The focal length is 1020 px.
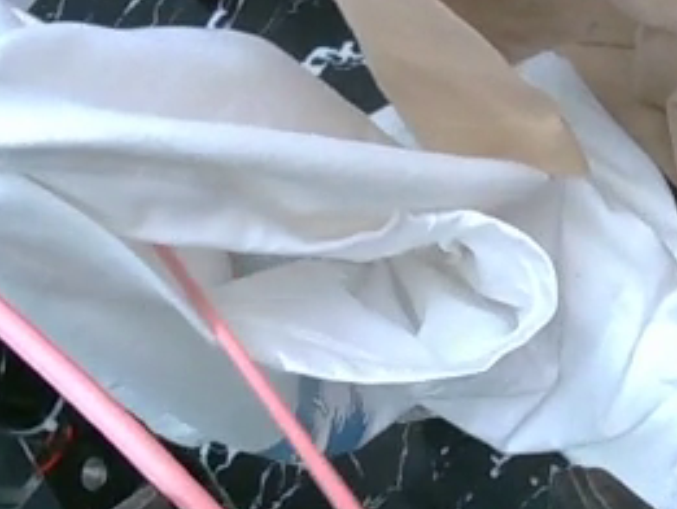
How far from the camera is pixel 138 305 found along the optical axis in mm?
233

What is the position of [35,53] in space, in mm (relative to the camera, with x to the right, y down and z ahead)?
(-55, -36, 197)

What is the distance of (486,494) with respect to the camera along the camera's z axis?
48.1 centimetres

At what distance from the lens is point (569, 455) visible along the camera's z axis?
454 mm

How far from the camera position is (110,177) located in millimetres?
207

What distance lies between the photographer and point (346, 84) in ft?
1.97

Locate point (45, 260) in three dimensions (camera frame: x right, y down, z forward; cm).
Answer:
(-5.9, 0.2, 21.3)

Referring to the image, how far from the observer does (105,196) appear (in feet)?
0.68

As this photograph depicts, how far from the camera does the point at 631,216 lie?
0.45m

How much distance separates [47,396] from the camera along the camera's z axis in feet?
2.04

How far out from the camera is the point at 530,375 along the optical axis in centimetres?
42.4

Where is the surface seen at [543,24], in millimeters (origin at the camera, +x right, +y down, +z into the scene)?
(74, -81, 369)
